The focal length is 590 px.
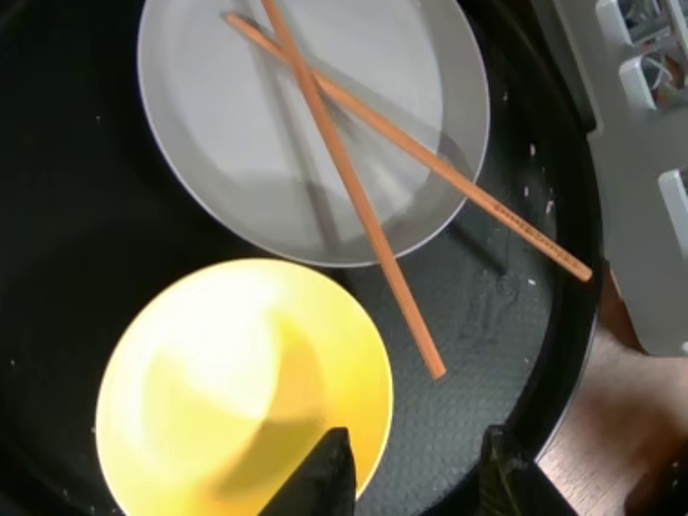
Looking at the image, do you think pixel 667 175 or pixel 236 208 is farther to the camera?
pixel 667 175

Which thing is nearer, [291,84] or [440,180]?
[291,84]

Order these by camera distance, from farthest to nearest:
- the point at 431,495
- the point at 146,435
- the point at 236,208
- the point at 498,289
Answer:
the point at 498,289
the point at 431,495
the point at 236,208
the point at 146,435

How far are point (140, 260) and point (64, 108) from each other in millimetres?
74

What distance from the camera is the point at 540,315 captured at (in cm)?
36.3

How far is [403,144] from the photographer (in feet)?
1.017

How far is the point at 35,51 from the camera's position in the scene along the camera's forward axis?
0.272 meters

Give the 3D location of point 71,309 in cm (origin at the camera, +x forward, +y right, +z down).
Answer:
(27.0, -11.5, 2.2)

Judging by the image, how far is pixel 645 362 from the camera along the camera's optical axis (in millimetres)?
402

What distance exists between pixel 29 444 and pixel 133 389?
1.89 inches

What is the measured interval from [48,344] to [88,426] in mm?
39

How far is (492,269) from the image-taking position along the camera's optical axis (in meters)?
0.353

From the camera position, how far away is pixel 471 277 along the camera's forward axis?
1.138 feet

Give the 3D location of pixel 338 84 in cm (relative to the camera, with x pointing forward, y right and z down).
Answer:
(30.8, -0.2, -9.0)

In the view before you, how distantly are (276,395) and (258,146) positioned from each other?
0.123 m

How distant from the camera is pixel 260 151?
0.303 metres

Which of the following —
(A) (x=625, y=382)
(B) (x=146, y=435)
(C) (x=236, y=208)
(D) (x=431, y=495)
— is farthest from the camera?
(A) (x=625, y=382)

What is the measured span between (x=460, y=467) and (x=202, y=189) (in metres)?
0.207

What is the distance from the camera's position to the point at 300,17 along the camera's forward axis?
315mm

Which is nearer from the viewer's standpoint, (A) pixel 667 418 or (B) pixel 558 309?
(B) pixel 558 309

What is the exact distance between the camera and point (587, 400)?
379 mm

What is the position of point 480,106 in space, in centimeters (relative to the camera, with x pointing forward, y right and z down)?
(33.5, 8.0, -8.9)

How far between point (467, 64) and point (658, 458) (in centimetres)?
30.7
